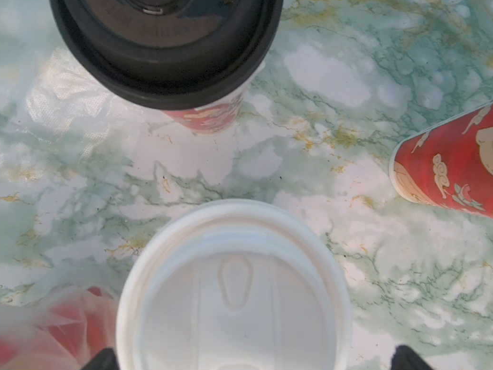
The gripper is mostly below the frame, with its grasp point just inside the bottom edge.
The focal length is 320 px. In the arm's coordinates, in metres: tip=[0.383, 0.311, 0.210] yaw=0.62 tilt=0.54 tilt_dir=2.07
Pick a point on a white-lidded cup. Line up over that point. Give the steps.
White-lidded cup: pixel (236, 310)
Where the gripper would land: (244, 344)
Error right in the picture ≈ -0.003 m
Error up in the picture ≈ 0.012 m
Picture right, in the arm's axes = (cos(yaw), sin(yaw)) = (cos(0.62), sin(0.62)) = (0.814, 0.581)
Picture up, in the arm's axes = (-sin(yaw), cos(yaw)) = (-0.581, 0.814)
Move = error right · picture right + error up · picture up = -0.003 · (0.814, 0.581) + 0.012 · (-0.581, 0.814) = (-0.009, 0.008) m
New position = tip + move = (0.383, 0.311) + (-0.009, 0.008) = (0.374, 0.319) m
Length of the move = √((-0.009)² + 0.008²) = 0.012 m
Lined up to begin with (within 0.02 m)? 0.012 < 0.02, so yes
